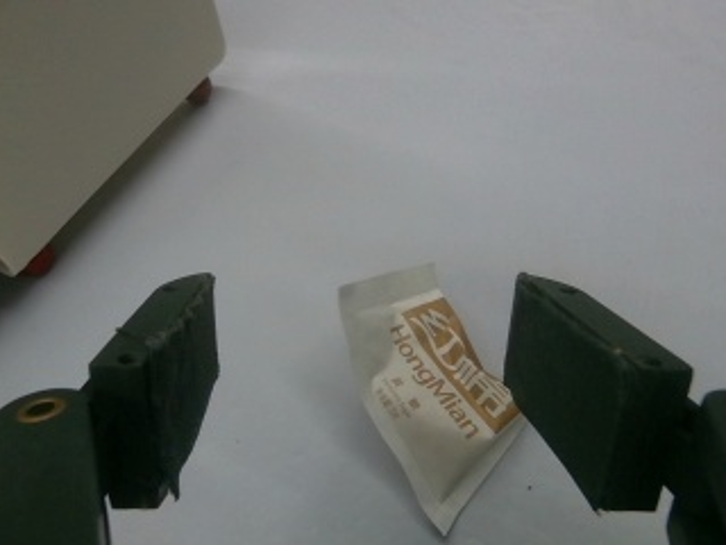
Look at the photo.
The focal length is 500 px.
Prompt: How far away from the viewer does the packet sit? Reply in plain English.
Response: Estimated at 13.3 centimeters.

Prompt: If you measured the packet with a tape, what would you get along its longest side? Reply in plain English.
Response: Somewhere around 6.2 centimeters.

